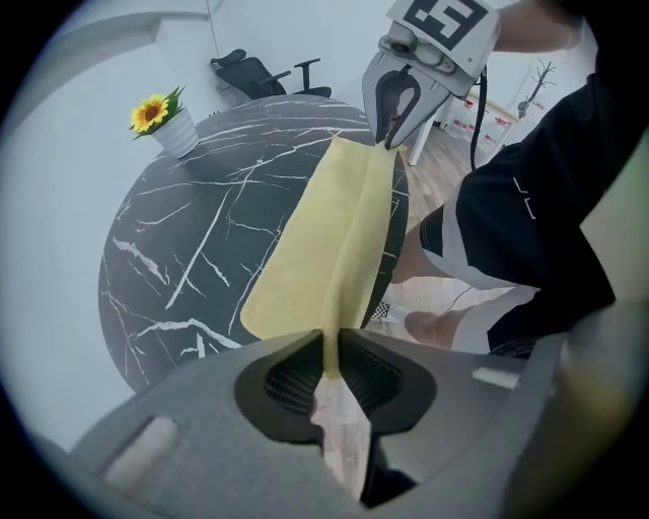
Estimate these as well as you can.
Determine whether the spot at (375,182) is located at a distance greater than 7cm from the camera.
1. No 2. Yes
2
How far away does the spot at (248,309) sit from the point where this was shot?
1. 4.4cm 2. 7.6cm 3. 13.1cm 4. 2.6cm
3
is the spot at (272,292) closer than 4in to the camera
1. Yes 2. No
2
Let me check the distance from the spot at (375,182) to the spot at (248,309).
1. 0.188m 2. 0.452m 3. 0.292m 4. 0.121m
1
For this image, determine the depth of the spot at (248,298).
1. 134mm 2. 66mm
1
